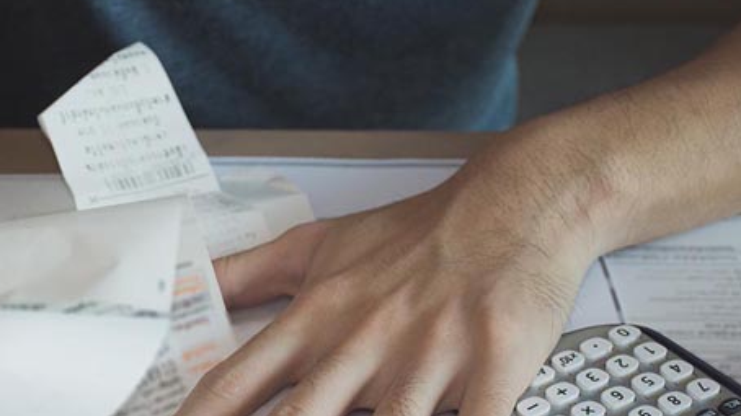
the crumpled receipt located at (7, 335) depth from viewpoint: 67 cm
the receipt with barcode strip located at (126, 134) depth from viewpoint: 83 cm
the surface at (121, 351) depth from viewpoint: 69 cm
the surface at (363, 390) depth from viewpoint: 73 cm
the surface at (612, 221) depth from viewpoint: 79 cm
